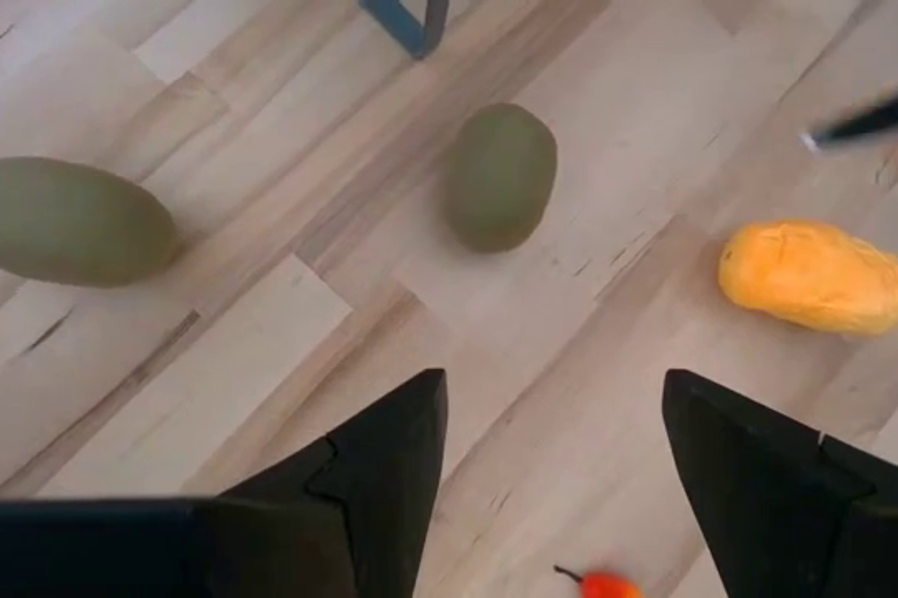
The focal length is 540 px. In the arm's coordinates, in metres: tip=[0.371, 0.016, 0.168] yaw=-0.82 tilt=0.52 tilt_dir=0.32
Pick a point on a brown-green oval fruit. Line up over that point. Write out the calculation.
Brown-green oval fruit: pixel (70, 225)
Spot straight below the gripper: (454, 381)
Error right in the picture ~ -0.156 m
Error up in the picture ~ 0.063 m
Picture right, in the arm's axes = (cos(yaw), sin(yaw)) = (cos(-0.82), sin(-0.82)) = (0.682, -0.731)
Picture up, in the arm's axes = (-sin(yaw), cos(yaw)) = (0.731, 0.682)
Move = error right * picture right + error up * picture up = -0.156 * (0.682, -0.731) + 0.063 * (0.731, 0.682) = (-0.060, 0.157) m
Goal = tip + move = (0.371, 0.016) + (-0.060, 0.157) = (0.311, 0.173) m
Distance to move = sqrt((-0.060)**2 + 0.157**2) = 0.168 m
Lined up before the move (within 0.02 m)? 0.168 >= 0.02, so no
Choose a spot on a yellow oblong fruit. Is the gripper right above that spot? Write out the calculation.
Yellow oblong fruit: pixel (802, 273)
Spot straight below the gripper: (454, 381)
Error right in the picture ~ 0.167 m
Error up in the picture ~ 0.053 m
Picture right, in the arm's axes = (cos(yaw), sin(yaw)) = (cos(-0.82), sin(-0.82)) = (0.682, -0.731)
Picture up, in the arm's axes = (-sin(yaw), cos(yaw)) = (0.731, 0.682)
Move = error right * picture right + error up * picture up = 0.167 * (0.682, -0.731) + 0.053 * (0.731, 0.682) = (0.153, -0.086) m
Goal = tip + move = (0.371, 0.016) + (0.153, -0.086) = (0.524, -0.070) m
Distance to move = sqrt(0.153**2 + (-0.086)**2) = 0.176 m
Lined up (within 0.02 m)? 0.176 >= 0.02, so no
